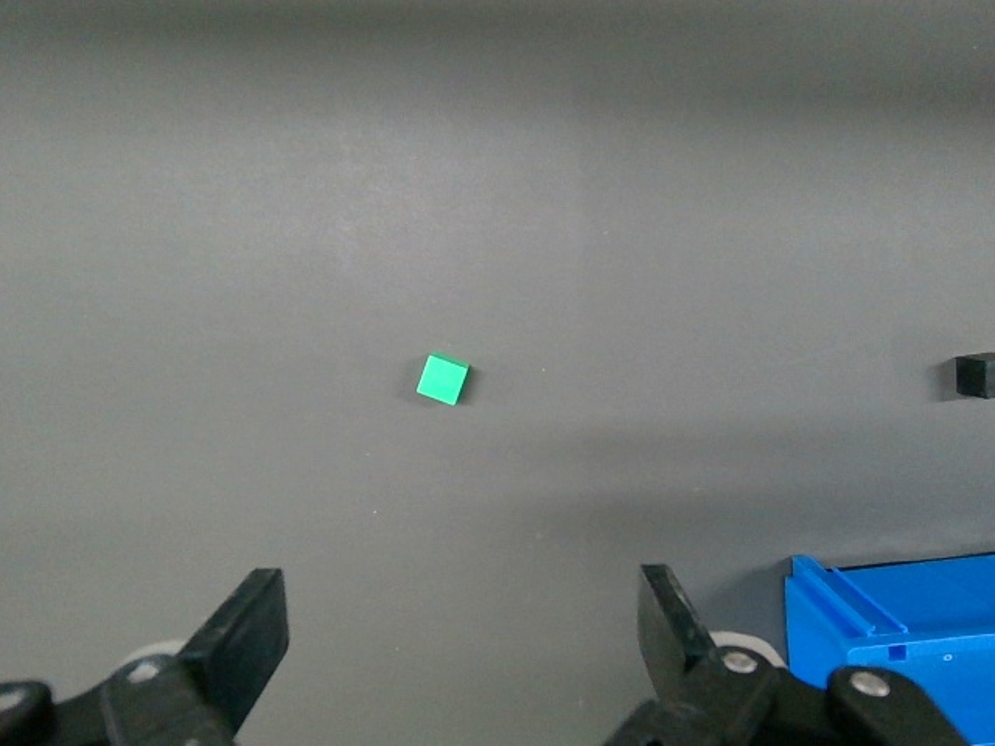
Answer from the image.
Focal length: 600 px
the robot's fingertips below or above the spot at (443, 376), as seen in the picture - below
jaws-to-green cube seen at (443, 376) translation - left: 4.3 cm, then up: 3.1 cm, then forward: 38.4 cm
